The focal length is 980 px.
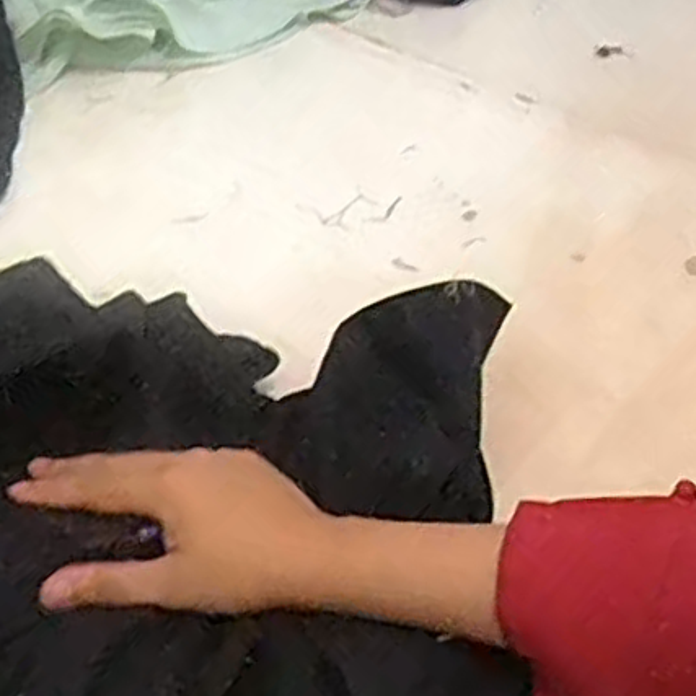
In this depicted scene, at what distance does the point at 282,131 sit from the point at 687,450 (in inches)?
16.14

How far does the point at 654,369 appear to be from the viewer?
22.79 inches

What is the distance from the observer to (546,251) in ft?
2.124

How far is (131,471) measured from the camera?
18.10 inches

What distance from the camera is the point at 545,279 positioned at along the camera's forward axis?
0.630 meters

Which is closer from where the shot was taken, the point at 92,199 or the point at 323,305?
the point at 323,305

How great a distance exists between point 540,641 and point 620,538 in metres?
0.054

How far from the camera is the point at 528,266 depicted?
638 millimetres

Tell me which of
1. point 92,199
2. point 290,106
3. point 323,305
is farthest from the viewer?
point 290,106

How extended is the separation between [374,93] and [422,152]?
0.327ft

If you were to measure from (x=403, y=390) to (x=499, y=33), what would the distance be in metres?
0.501

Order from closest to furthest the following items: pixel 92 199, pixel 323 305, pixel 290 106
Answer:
pixel 323 305
pixel 92 199
pixel 290 106

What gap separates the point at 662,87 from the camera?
2.612 ft

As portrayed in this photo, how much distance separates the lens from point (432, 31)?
892 millimetres

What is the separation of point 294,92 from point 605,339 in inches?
14.46

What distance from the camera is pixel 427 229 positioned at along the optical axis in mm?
683

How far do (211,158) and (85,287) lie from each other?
0.515 feet

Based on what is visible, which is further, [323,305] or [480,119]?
[480,119]

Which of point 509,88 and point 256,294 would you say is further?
point 509,88

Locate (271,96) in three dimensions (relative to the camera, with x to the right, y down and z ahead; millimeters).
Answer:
(-64, -213, 814)

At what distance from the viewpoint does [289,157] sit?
750mm

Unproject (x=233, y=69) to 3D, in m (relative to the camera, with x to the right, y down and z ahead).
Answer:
(-0.100, -0.246, 0.850)

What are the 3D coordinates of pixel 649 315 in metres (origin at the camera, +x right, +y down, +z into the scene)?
(0.189, -0.021, 0.605)
